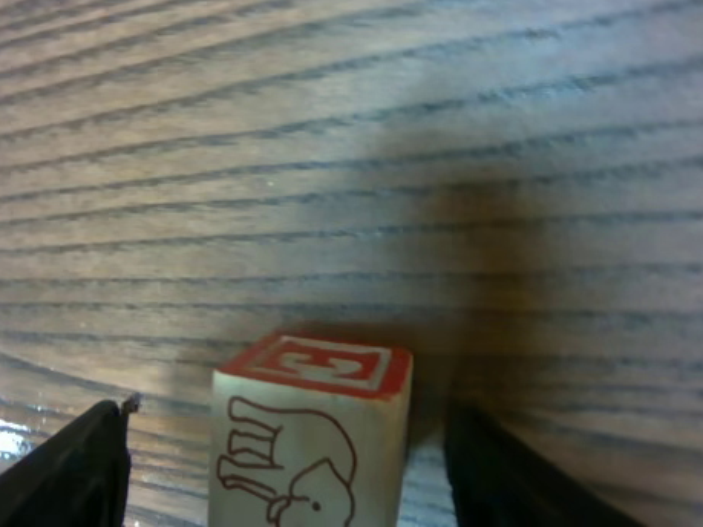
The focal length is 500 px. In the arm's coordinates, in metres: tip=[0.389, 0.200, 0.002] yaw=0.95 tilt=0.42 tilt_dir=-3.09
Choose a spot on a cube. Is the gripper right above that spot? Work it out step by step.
Cube: at (310, 394)
Spot straight below the gripper: (299, 431)
Offset right in the picture ≈ 0.006 m
Offset up in the picture ≈ 0.014 m
Picture right, in the arm's axes = (cos(yaw), sin(yaw)) = (cos(0.95), sin(0.95)) = (0.582, 0.813)
Picture up, in the arm's axes = (-sin(yaw), cos(yaw)) = (-0.813, 0.582)
Move = offset right × picture right + offset up × picture up = 0.006 × (0.582, 0.813) + 0.014 × (-0.813, 0.582) = (-0.008, 0.013) m
Goal = tip + move = (0.389, 0.200) + (-0.008, 0.013) = (0.381, 0.213) m
Distance to move = √((-0.008)² + 0.013²) = 0.015 m
Lined up (within 0.02 m)? 0.015 < 0.02, so yes
